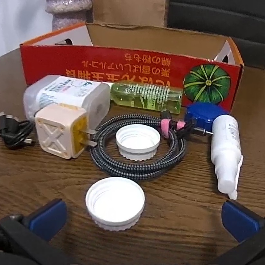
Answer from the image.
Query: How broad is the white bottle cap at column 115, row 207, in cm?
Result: 4.1 centimeters.
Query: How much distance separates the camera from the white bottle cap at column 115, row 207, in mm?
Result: 157 millimeters.
